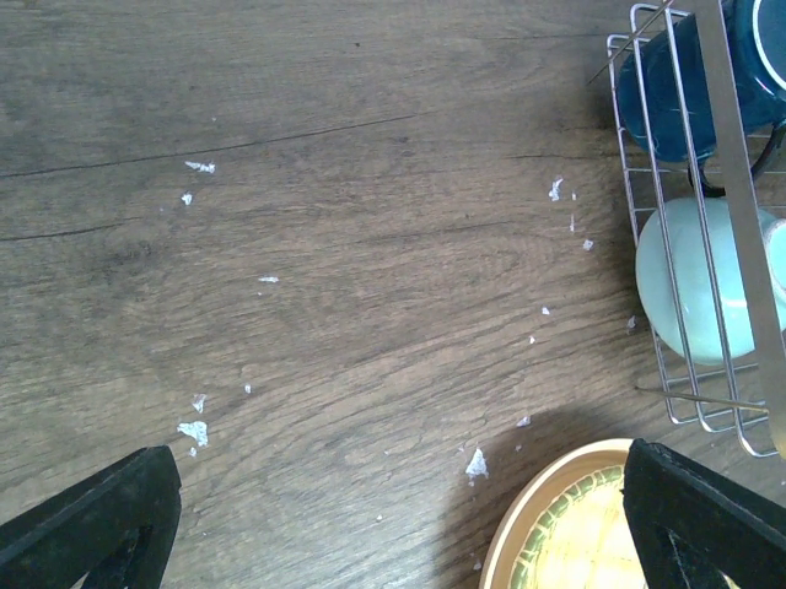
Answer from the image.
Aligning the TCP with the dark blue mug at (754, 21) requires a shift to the right.
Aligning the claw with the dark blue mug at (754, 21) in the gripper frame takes 19.4 centimetres right and 9.9 centimetres up.
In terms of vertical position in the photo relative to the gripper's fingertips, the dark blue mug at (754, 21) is further up.
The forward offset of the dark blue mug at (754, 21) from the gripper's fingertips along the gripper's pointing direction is 22.9 centimetres.
